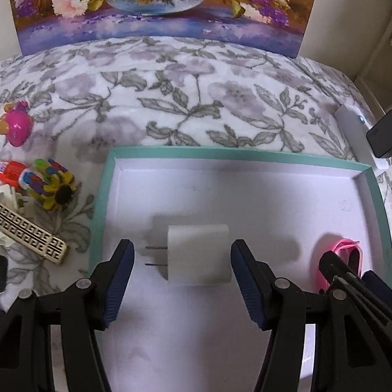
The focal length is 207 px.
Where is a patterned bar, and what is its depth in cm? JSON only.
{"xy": [26, 232], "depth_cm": 12.7}
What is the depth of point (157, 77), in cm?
23.5
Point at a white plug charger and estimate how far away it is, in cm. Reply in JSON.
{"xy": [199, 256], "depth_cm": 12.2}
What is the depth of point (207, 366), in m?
0.116
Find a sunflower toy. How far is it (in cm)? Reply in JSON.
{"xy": [57, 191], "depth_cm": 14.3}
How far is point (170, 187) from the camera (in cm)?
17.5
